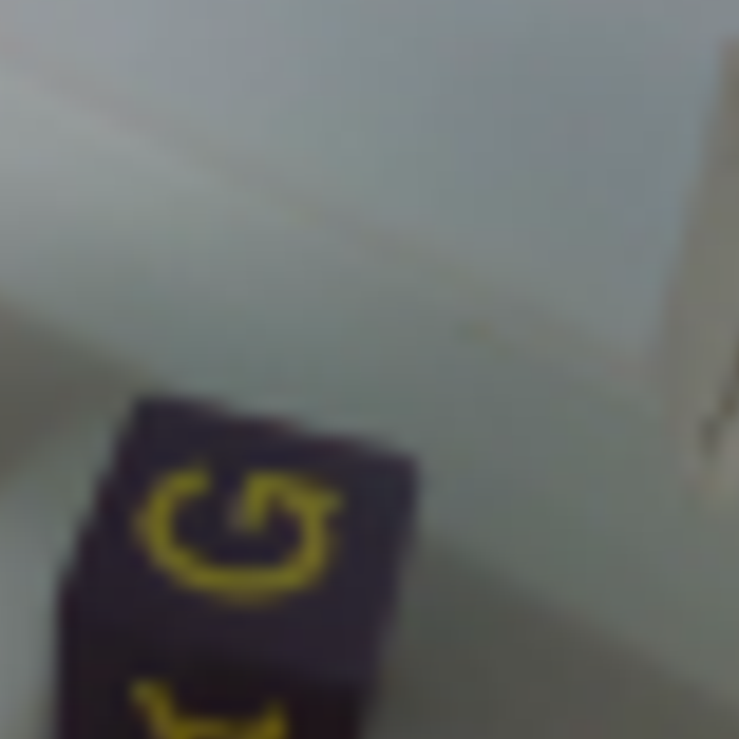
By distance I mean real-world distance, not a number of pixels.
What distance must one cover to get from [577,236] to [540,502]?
52mm

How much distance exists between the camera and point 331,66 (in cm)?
31.3

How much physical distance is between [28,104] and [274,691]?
144mm

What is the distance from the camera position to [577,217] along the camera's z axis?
0.30 metres

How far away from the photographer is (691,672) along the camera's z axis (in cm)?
24.7

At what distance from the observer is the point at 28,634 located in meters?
0.24

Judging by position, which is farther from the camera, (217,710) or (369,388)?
(369,388)

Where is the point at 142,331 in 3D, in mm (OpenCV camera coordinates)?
(-32, -5, 279)

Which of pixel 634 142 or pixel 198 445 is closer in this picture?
pixel 198 445

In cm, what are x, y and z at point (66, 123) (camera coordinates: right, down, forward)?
(-4.7, -3.9, 31.0)

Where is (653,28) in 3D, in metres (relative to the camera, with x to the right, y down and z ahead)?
(0.042, -0.051, 0.302)

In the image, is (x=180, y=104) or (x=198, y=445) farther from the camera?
(x=180, y=104)

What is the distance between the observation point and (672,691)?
0.24m

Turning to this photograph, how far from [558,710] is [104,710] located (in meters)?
0.06

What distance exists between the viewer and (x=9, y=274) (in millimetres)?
285

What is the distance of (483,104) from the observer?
0.31 m

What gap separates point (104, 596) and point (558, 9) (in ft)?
0.47

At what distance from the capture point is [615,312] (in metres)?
0.29

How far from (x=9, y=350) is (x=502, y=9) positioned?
9.5 centimetres

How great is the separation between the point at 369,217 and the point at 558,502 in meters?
0.06

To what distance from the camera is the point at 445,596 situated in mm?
251
